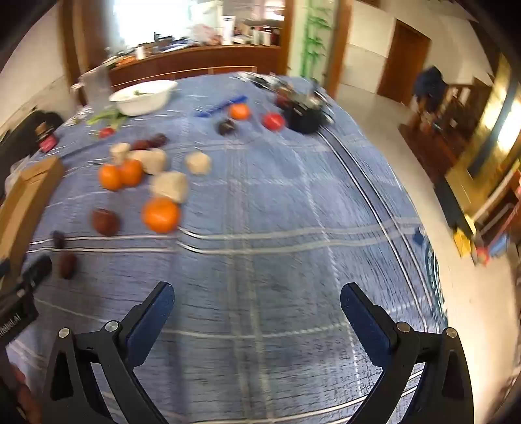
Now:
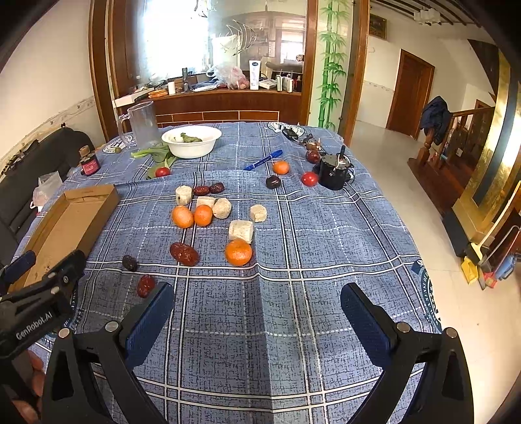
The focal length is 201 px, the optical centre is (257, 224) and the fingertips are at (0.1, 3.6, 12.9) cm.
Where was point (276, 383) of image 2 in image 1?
[198, 405]
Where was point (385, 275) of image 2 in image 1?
[376, 247]
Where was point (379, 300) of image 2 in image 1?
[365, 285]
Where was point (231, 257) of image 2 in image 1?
[148, 220]
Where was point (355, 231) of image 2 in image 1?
[332, 183]
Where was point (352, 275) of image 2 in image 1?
[325, 247]
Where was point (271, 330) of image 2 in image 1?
[193, 329]
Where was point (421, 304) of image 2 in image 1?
[426, 293]
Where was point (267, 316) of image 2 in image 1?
[188, 307]
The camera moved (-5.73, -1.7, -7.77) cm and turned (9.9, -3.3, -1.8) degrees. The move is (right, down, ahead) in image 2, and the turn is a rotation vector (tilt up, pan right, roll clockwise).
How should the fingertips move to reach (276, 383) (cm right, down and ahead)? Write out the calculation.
In image 1: (198, 405)
Lens distortion: too large to triangulate
Depth by eye ≈ 15.0 cm
Right of the camera ≈ 1.9 cm
Down from the camera ≈ 15.4 cm
Offset = (right, down, depth) - fingertips = (1.9, 15.4, 15.0) - (0.1, 3.6, 12.9) = (1.8, 11.8, 2.1) cm
Between the fingers? no
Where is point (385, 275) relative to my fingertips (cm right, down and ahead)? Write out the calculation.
In image 1: (376, 247)
Lens distortion: too large to triangulate
Depth by eye ≈ 23.5 cm
Right of the camera ≈ 18.2 cm
Down from the camera ≈ 7.1 cm
Offset = (right, down, depth) - fingertips = (18.2, 7.1, 23.5) - (0.1, 3.6, 12.9) = (18.1, 3.5, 10.6) cm
Between the fingers? no
